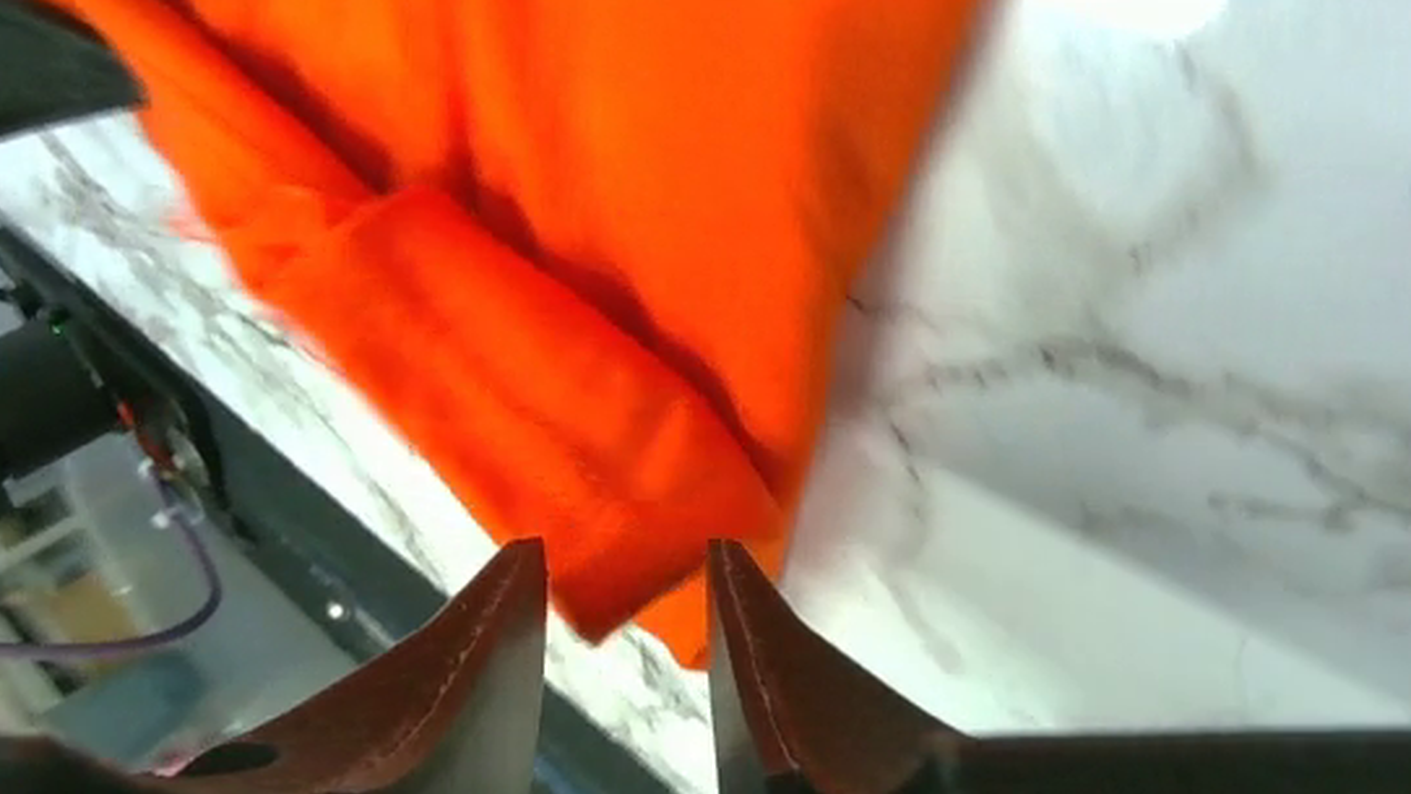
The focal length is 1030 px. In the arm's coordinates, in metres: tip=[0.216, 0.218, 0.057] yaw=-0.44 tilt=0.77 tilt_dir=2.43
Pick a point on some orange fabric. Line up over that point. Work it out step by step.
Orange fabric: at (545, 92)
Where the gripper would land: (663, 534)
Offset right in the picture ≈ -0.046 m
Offset up in the picture ≈ 0.049 m
Picture right, in the arm's axes = (cos(yaw), sin(yaw)) = (cos(-0.44), sin(-0.44)) = (0.905, -0.426)
Picture up, in the arm's axes = (-sin(yaw), cos(yaw)) = (0.426, 0.905)
Move = offset right × picture right + offset up × picture up = -0.046 × (0.905, -0.426) + 0.049 × (0.426, 0.905) = (-0.021, 0.064) m
Target = tip + move = (0.216, 0.218) + (-0.021, 0.064) = (0.195, 0.282) m
Distance to move = √((-0.021)² + 0.064²) = 0.067 m
Already lined up (within 0.02 m)? 0.067 ≥ 0.02, so no
